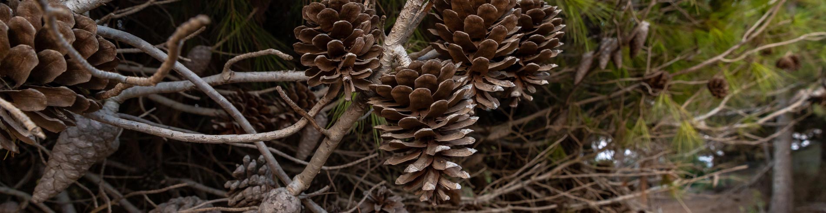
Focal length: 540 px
How far is the pine cone located at (426, 124) from me, looking through this camera in cm?
That's 37.1 cm.

How wide is the pine cone located at (426, 124), so I know how far to open the claw in cm?
About 7.0 cm, judging by the image.

the bare branch located at (328, 146), width
Answer in cm.
About 1.2 cm across.

What is the distance between the bare branch located at (328, 146) and the pine cone located at (426, 124), measured point to point in cm?
It's about 9.2 cm.

